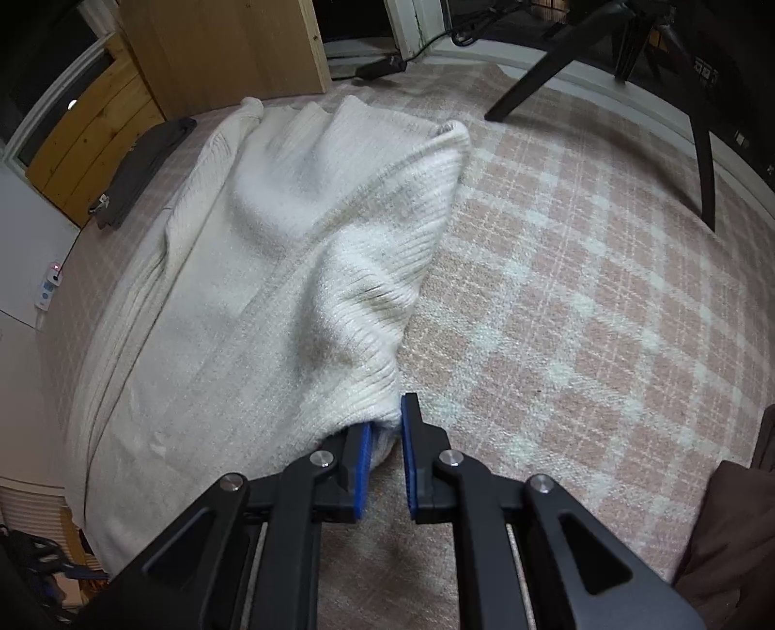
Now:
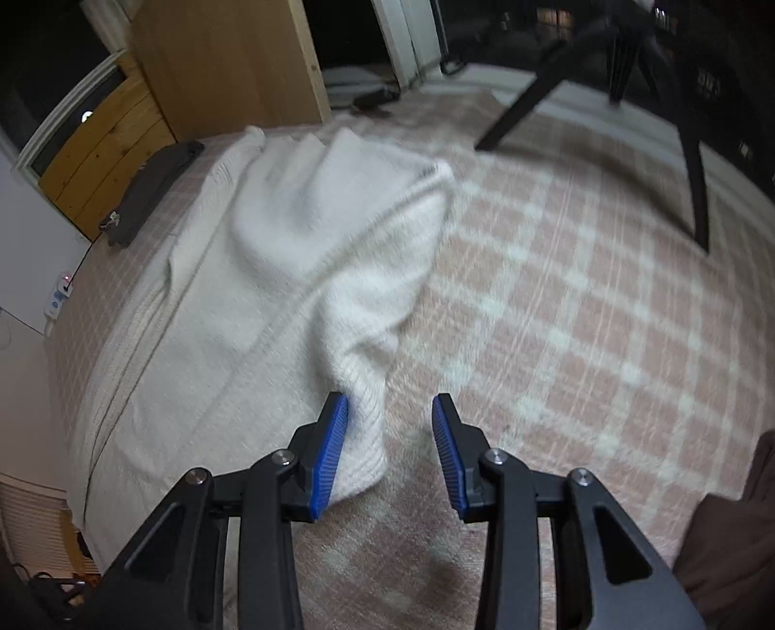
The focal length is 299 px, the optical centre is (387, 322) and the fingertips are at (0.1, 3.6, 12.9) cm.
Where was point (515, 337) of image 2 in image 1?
[541, 300]
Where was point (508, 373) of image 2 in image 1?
[536, 337]
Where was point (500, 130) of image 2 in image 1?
[510, 102]
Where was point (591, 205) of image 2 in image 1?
[603, 177]
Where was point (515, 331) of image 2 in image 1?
[540, 295]
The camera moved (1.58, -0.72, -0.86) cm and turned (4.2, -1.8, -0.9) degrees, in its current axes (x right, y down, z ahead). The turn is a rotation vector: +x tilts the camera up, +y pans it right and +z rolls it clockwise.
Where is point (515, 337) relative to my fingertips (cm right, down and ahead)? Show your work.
Same point in image 1: (541, 300)
Lens distortion: too large to triangulate
Estimated depth ≈ 14.1 cm
Right of the camera ≈ 6.5 cm
Down from the camera ≈ 0.8 cm
Offset = (right, down, depth) - fingertips = (6.5, 0.8, 14.1) - (0.1, 3.6, 12.9) = (6.4, -2.8, 1.2) cm
Between the fingers? no
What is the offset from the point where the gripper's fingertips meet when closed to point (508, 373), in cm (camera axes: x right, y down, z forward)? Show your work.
Same point in image 1: (536, 337)
Lens distortion: too large to triangulate
Estimated depth ≈ 13.4 cm
Right of the camera ≈ 5.8 cm
Down from the camera ≈ 2.5 cm
Offset = (right, down, depth) - fingertips = (5.8, 2.5, 13.4) - (0.1, 3.6, 12.9) = (5.7, -1.1, 0.5) cm
Between the fingers? no
